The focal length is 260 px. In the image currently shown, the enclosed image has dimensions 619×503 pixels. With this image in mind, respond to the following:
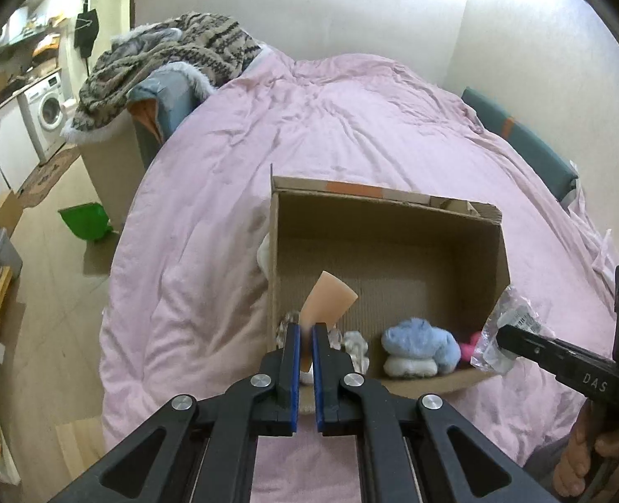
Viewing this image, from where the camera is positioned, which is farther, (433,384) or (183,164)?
(183,164)

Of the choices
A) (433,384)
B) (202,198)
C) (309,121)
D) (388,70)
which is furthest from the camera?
(388,70)

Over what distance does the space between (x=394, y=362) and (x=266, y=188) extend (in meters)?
0.342

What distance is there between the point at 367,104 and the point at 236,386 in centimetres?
112.3

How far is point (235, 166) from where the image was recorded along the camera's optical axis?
1.504 ft

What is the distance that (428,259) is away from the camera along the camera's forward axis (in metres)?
0.342

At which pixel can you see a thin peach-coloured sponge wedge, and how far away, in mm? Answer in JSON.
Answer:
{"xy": [327, 302], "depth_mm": 136}

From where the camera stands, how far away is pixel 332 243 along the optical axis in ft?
1.063

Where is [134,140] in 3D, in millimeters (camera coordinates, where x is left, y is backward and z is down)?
(454, -510, -296)

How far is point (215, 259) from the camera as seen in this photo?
332 millimetres

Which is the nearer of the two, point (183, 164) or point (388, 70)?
point (183, 164)

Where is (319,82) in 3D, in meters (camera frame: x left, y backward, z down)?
(-0.052, -1.084, -0.847)

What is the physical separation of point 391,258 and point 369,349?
12.3 centimetres

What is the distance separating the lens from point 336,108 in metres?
0.849

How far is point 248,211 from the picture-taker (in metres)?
0.396

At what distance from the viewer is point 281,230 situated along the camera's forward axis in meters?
0.295

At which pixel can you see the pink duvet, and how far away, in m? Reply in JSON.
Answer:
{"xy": [350, 117], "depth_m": 0.799}

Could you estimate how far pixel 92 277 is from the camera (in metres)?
0.775

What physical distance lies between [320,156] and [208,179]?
26.7 cm
